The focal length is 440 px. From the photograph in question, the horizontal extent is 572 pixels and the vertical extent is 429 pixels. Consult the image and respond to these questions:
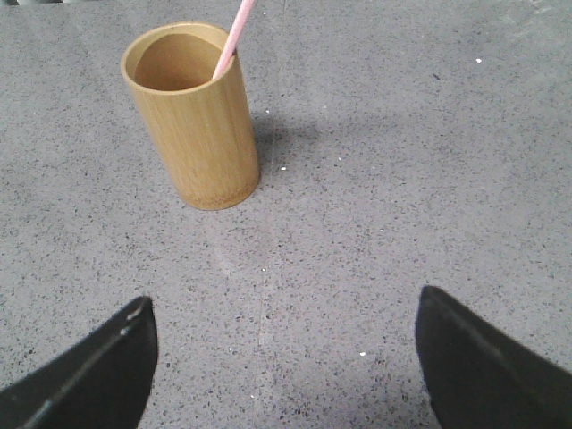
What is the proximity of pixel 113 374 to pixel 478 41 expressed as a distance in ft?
1.733

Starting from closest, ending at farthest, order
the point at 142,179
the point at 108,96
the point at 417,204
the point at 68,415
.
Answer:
the point at 68,415 → the point at 417,204 → the point at 142,179 → the point at 108,96

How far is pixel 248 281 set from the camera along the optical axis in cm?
34.0

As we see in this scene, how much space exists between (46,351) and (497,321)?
1.049 feet

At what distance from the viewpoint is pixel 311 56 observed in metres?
0.505

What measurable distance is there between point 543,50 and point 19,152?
0.560m

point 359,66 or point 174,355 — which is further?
point 359,66

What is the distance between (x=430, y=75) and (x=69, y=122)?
1.260 ft

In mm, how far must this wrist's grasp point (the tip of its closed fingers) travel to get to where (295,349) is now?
203

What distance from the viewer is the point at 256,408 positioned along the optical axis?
0.286 metres

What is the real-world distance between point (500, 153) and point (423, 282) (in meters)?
0.155

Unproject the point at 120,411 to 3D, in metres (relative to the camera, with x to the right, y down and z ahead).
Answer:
(-0.033, 0.042, 0.090)

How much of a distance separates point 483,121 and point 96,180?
1.212 ft

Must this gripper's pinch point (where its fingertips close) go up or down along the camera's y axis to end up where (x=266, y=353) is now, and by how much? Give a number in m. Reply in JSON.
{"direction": "down", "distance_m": 0.072}

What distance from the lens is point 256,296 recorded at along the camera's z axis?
33.3 centimetres

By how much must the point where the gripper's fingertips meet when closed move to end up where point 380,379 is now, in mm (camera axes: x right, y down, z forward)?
(61, 83, 175)

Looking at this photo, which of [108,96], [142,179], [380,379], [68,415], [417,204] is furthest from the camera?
[108,96]

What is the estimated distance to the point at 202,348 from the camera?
312 mm

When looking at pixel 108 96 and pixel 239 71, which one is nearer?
pixel 239 71

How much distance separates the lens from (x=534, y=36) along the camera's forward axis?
1.631 ft

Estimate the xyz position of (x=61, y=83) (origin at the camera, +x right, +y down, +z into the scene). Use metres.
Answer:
(-0.254, -0.138, 0.508)

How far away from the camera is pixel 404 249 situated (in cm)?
34.7

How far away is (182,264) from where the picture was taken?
0.354 m

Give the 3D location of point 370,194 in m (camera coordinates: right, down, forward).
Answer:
(0.076, -0.008, 0.382)

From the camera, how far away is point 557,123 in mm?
415

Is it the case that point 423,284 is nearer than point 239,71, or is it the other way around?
point 239,71

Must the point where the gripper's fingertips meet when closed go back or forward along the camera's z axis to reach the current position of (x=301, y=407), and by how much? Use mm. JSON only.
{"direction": "forward", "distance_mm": 169}
